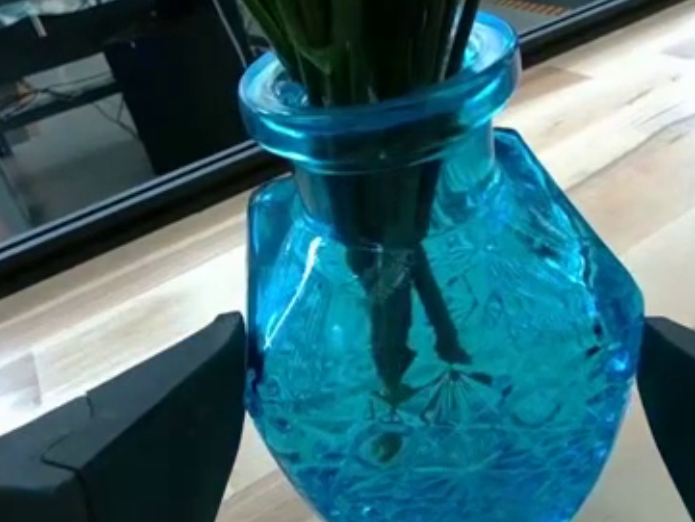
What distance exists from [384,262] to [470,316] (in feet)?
0.05

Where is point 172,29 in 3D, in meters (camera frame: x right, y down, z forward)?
(-0.589, -0.780, 2.108)

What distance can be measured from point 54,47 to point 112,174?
0.53m

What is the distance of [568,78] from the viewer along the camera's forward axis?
392 millimetres

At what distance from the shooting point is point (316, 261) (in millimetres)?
98

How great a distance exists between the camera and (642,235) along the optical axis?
24.8 centimetres

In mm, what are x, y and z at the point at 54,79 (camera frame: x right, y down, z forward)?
(-1294, -805, 2810)

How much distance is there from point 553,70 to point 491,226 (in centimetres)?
35.3

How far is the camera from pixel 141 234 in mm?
340

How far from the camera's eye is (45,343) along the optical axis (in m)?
0.28

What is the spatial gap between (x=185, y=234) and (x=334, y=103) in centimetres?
26.1

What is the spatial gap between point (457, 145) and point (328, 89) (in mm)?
20

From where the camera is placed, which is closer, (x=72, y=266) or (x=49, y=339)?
(x=49, y=339)

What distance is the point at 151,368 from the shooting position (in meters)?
0.09

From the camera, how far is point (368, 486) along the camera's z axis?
10.7cm

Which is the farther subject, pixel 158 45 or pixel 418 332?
pixel 158 45

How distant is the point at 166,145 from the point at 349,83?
7.833 ft

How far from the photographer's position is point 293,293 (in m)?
0.10

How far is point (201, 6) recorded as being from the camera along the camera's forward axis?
2.28 metres

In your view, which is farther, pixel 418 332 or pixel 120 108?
pixel 120 108

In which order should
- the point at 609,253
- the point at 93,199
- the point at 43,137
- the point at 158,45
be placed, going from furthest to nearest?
the point at 43,137
the point at 93,199
the point at 158,45
the point at 609,253

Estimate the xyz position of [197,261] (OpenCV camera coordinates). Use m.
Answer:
(-0.072, 0.000, 0.308)

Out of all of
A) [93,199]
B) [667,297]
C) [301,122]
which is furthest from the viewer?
[93,199]
